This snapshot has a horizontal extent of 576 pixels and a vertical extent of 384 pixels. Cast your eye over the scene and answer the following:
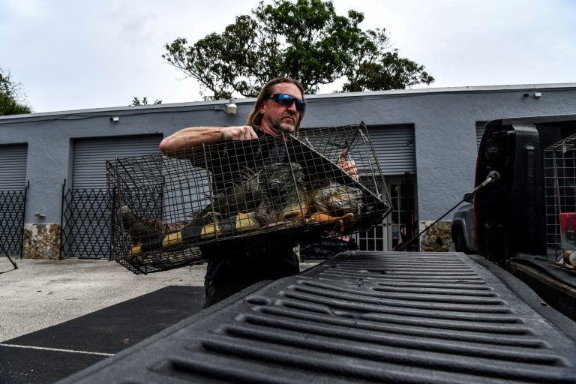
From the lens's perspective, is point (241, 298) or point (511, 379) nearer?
point (511, 379)

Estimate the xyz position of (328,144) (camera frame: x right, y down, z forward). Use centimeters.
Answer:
(22, -26, 211)

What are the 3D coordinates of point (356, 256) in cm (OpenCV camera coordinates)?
(39, 37, 223)

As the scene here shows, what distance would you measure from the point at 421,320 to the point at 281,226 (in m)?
0.62

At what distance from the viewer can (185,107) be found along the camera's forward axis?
9898 mm

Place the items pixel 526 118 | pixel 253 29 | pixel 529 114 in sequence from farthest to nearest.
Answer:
1. pixel 253 29
2. pixel 529 114
3. pixel 526 118

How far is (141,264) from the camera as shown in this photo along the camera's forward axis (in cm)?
164

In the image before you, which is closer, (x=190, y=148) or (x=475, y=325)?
(x=475, y=325)

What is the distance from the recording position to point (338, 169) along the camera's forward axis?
5.42 feet

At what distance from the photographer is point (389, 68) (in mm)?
20109

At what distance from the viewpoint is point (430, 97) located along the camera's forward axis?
29.3ft

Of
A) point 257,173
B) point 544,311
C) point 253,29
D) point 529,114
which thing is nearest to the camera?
point 544,311

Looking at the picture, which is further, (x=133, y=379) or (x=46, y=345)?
(x=46, y=345)

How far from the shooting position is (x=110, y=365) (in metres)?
0.65

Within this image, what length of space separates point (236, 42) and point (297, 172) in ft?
61.8

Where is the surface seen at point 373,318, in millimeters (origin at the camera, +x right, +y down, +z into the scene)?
(227, 338, 1036)

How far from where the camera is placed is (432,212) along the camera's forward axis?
8789 millimetres

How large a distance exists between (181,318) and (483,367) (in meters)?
4.13

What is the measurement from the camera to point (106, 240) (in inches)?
393

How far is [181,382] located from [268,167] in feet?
3.63

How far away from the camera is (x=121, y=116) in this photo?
404 inches

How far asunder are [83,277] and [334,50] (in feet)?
51.6

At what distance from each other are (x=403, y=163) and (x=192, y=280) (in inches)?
214
